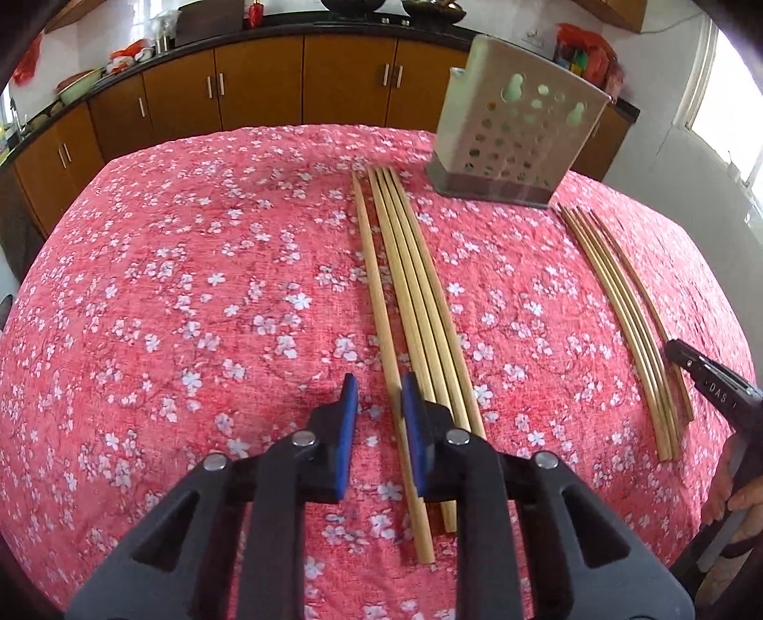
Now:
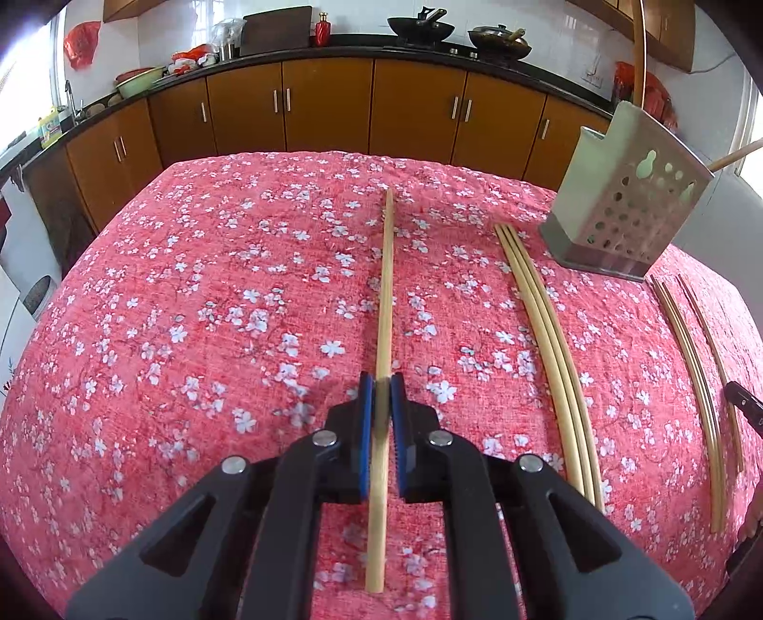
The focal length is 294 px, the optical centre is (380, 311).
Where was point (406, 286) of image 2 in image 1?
[280, 225]
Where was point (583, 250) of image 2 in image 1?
[464, 179]
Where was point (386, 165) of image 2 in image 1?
[286, 133]
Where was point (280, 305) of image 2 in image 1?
[182, 255]
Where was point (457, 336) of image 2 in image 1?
[317, 258]
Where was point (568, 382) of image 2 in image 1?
[427, 288]
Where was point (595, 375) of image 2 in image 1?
[467, 285]
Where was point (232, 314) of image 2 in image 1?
[149, 268]
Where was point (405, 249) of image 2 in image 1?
[286, 197]
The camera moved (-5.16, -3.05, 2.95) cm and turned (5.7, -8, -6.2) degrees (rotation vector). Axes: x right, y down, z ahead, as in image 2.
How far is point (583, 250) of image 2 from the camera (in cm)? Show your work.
In image 1: (464, 179)
Lens distortion: too large to triangulate
Depth: about 19.2 cm
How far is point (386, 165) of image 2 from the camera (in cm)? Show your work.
In image 1: (286, 133)
Lens distortion: too large to triangulate
Depth: about 27.7 cm
